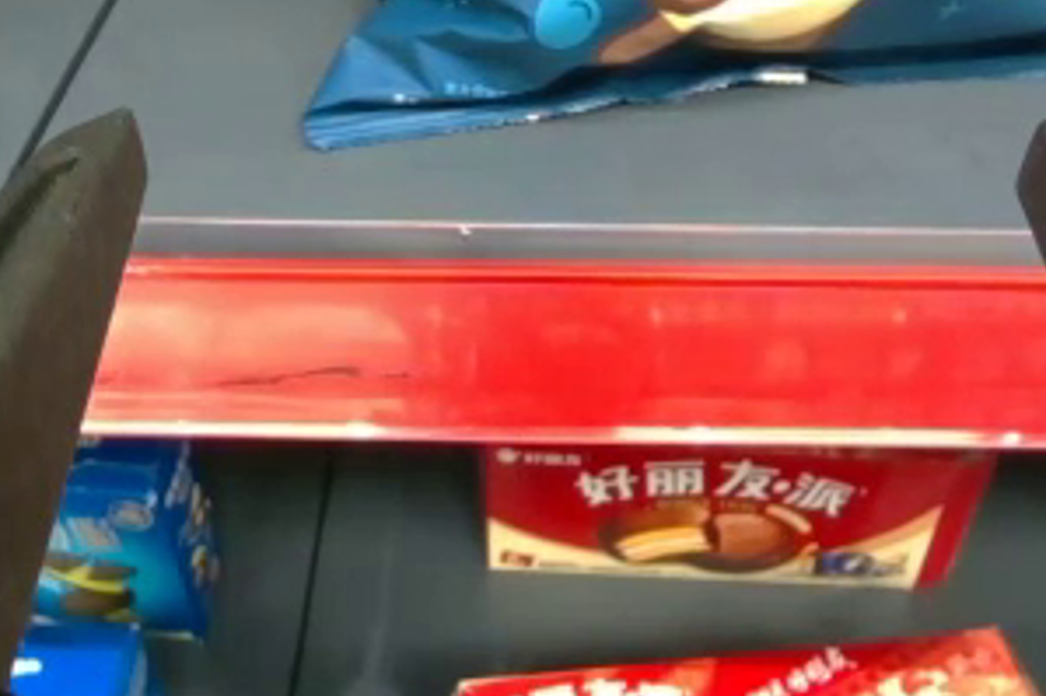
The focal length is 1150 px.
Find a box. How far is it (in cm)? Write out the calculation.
Location: (837, 519)
Opposite edges: (487, 512), (969, 519)
Apparent size = √((969 − 487)² + (519 − 512)²) = 482 px
True size ≈ 25.6 cm
Distance = focal length × true size / apparent size = 1150 × 25.6 / 482 = 61.1 cm
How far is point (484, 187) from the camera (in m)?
0.280
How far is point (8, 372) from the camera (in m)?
0.089
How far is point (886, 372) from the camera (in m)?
0.253
